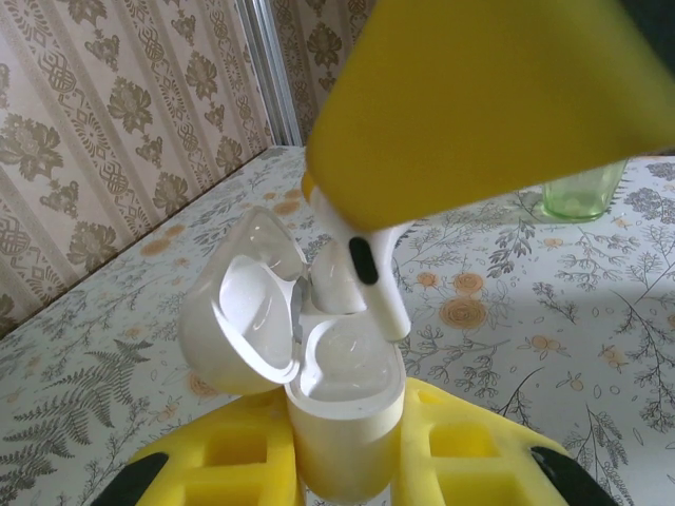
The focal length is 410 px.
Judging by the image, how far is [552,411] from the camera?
27.1 centimetres

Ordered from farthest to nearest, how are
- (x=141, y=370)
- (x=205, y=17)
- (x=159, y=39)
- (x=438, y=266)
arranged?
(x=205, y=17) > (x=159, y=39) > (x=438, y=266) > (x=141, y=370)

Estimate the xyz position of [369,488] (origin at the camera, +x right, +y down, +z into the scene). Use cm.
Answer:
(0.5, 4.2, 7.2)

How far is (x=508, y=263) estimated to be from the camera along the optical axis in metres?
0.401

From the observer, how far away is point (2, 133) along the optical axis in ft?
1.422

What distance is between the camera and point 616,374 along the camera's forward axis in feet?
0.934

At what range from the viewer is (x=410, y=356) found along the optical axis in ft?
1.081

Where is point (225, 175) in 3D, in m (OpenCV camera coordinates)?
(-0.204, -0.138, 0.723)

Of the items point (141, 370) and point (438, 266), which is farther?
point (438, 266)

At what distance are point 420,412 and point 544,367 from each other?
10.65 inches

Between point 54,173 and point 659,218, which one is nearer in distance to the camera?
point 659,218

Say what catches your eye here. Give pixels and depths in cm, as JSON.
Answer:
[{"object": "white charging case", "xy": [346, 416], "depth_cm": 6.3}, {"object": "case lid", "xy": [238, 314], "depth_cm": 6.6}]

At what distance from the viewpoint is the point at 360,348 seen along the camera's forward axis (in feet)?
0.253

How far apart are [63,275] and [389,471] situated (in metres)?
0.558

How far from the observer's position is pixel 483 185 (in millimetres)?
44

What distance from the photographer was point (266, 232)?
0.089 m

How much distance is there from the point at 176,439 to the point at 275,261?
38 mm

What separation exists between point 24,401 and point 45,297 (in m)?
0.170
